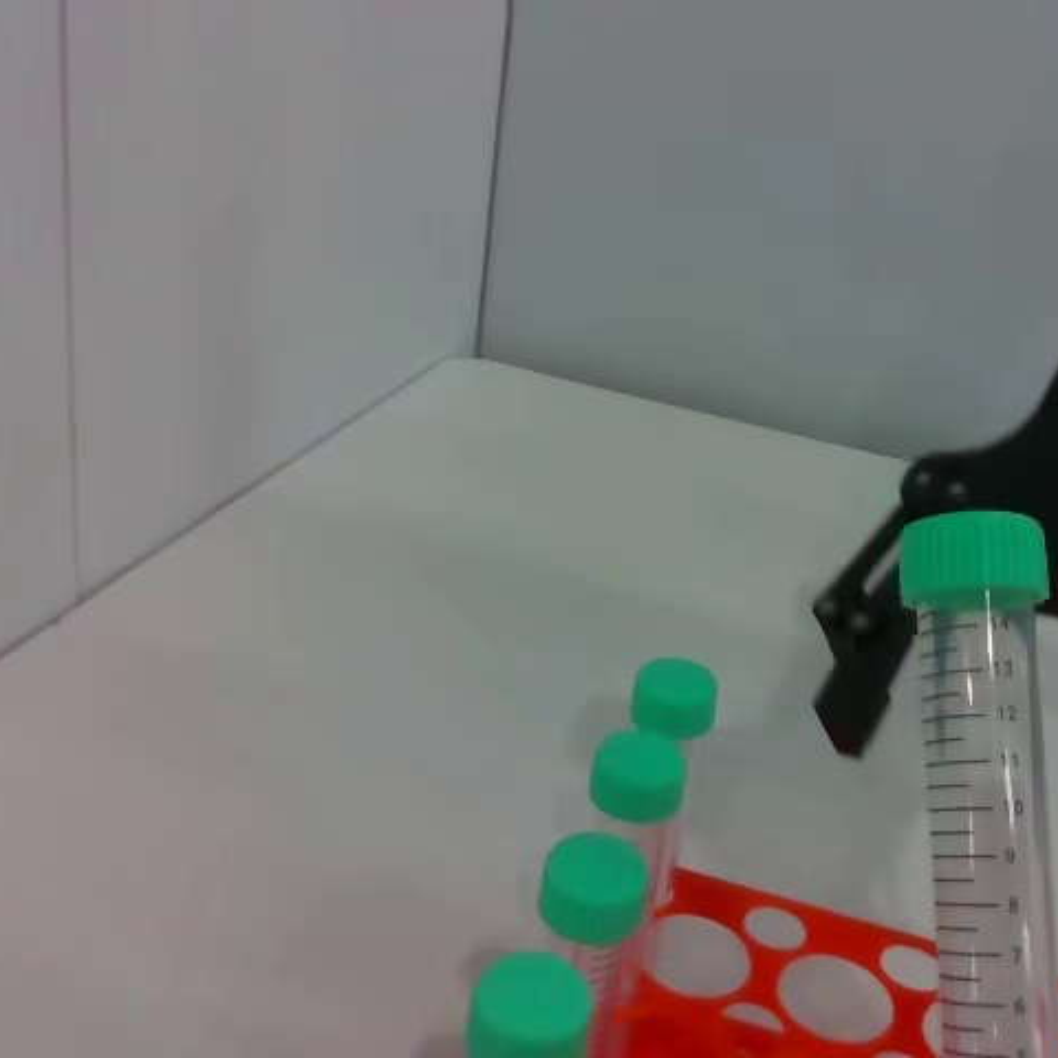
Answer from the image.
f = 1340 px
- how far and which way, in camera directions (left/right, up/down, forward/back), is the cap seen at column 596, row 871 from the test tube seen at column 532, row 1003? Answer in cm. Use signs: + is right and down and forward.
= [0.9, -1.4, 3.3]
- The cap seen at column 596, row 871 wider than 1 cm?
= Yes
